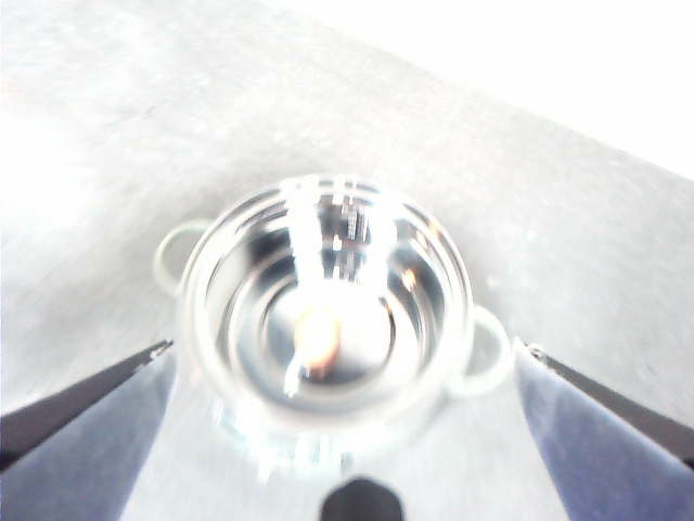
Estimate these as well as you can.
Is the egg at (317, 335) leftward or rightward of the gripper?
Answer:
left
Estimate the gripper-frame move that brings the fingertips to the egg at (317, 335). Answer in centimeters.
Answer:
3.9 cm to the left, 18.4 cm down, 32.6 cm forward
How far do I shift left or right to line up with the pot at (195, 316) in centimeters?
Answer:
12.8 cm to the left
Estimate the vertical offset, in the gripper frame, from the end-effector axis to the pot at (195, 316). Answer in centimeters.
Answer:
11.3 cm down
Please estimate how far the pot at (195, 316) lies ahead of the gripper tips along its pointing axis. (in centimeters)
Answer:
approximately 23.6 cm
